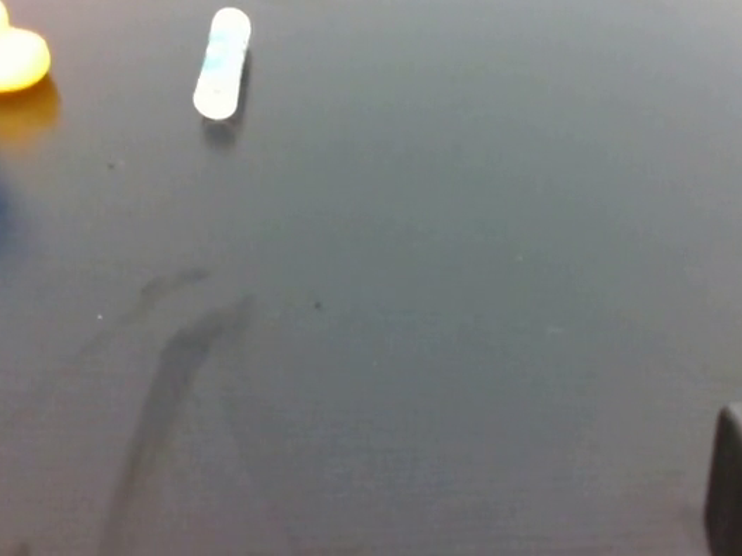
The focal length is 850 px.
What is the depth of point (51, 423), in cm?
28.2
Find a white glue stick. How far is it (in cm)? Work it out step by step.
Pixel: (217, 96)
Opposite edges: (204, 59), (242, 68)
Apparent span = √((242 - 204)² + (68 - 59)²) = 39 px
Actual span ≈ 2.0 cm
Distance = focal length · actual span / apparent span = 850 · 2.0 / 39 = 43.6 cm
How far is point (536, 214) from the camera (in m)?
0.387
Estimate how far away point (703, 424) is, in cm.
29.8
